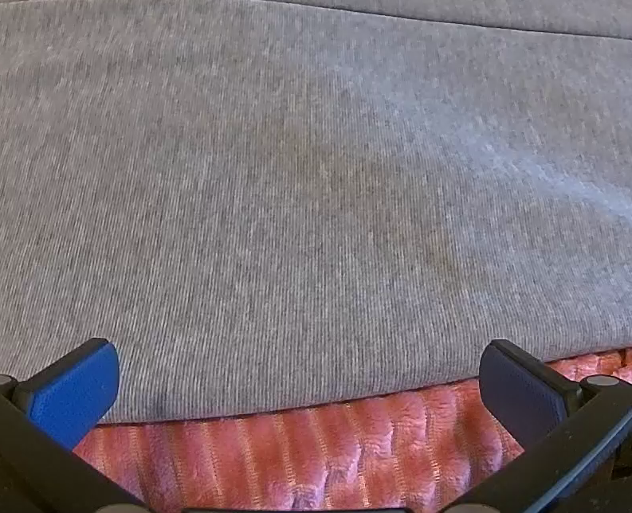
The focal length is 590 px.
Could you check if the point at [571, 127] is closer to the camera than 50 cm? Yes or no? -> yes
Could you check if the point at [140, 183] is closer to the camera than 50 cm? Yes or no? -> yes
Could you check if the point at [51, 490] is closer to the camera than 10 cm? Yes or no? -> yes
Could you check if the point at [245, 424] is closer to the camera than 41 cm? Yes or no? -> yes
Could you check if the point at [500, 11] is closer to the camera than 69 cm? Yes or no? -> yes
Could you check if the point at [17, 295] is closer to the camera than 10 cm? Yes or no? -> no
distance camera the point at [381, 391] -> It's 22.1 cm away.
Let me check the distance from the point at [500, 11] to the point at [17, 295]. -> roughly 30.7 cm
